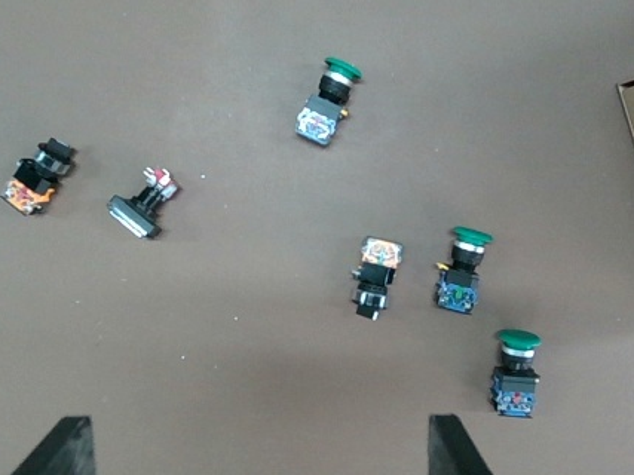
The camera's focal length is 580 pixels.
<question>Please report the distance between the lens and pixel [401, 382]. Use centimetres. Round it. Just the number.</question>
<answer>58</answer>
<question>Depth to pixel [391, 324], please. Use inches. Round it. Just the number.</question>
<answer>23</answer>
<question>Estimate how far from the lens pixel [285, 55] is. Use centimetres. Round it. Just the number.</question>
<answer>56</answer>
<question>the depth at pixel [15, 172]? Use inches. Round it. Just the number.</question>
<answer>21</answer>
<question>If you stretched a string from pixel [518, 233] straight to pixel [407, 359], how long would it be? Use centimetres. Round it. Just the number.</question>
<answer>16</answer>
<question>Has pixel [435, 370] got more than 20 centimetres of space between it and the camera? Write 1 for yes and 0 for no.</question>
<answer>1</answer>
